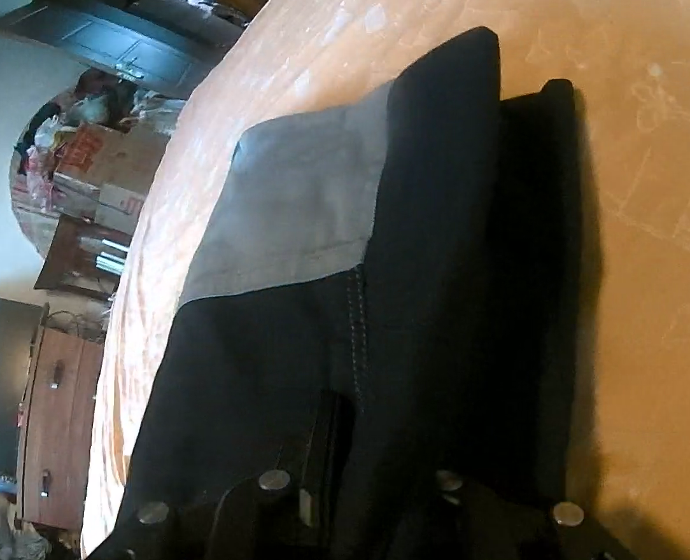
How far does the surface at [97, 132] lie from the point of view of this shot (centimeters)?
The surface at [97, 132] sits 166.8 centimeters from the camera.

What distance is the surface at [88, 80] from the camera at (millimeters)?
The surface at [88, 80] has a depth from the camera of 1813 millimeters.

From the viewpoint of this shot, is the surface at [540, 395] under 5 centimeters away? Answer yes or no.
No

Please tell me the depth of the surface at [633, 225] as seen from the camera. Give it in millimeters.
The distance between the lens and the surface at [633, 225] is 77 millimeters.

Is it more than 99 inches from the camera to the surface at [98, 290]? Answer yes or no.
No

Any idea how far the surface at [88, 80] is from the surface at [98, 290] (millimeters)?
As the crow flies, the surface at [88, 80] to the surface at [98, 290] is 1349 millimeters.

